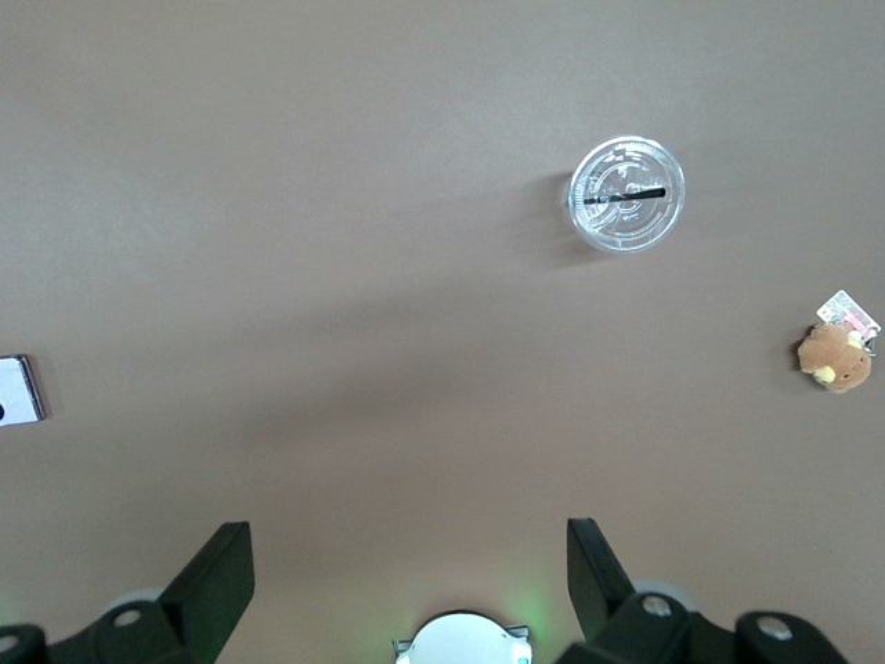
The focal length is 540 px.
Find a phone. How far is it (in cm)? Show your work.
Location: (17, 389)
Edge pixels: (22, 354), (22, 423)
Size in the image = 423 - 354 = 69 px
Actual size: about 8.7 cm
Depth = focal length * actual size / size in the image = 540 * 8.7 / 69 = 68.1 cm
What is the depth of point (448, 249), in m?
0.606
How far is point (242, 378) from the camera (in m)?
0.652
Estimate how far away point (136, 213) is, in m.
0.609
